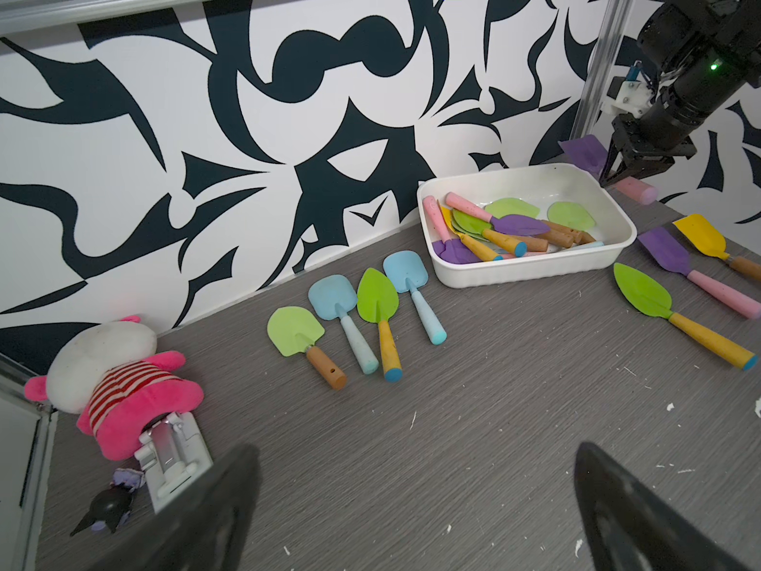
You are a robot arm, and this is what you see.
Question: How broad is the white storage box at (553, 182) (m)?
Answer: Around 0.353 m.

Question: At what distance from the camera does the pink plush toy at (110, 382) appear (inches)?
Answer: Around 15.7 in.

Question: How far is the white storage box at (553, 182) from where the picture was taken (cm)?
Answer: Around 69.2 cm.

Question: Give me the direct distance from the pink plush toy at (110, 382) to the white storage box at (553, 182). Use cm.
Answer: Around 79.8 cm.

